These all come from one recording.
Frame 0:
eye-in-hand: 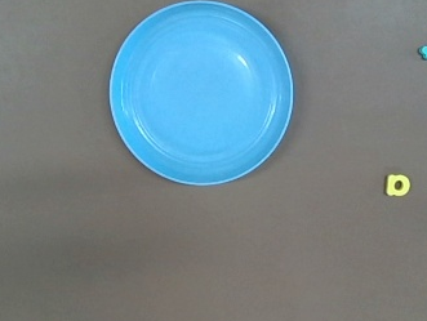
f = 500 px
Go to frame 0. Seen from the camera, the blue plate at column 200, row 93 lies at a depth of 555mm.
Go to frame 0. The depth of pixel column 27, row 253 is 598mm.
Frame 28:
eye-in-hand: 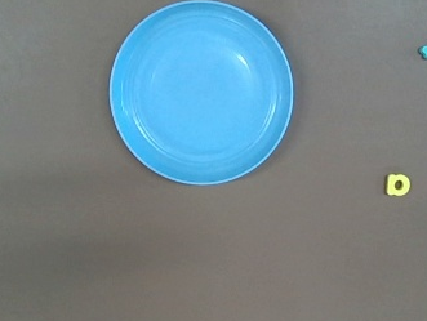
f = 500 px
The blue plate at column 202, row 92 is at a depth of 555mm.
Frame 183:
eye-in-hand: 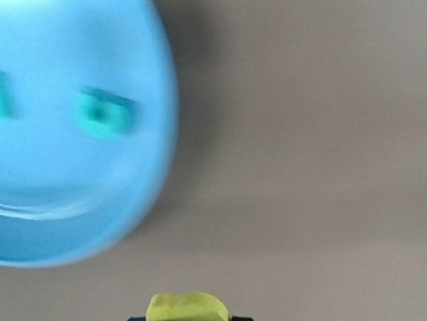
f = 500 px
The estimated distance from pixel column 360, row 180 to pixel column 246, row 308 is 99mm.
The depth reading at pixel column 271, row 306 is 272mm.
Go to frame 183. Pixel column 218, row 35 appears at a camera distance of 218mm.
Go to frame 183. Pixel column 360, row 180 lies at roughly 231mm from the camera.
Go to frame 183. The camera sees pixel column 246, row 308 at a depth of 276mm.
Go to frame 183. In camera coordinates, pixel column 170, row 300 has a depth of 150mm.
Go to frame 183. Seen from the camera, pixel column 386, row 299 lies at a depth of 255mm.
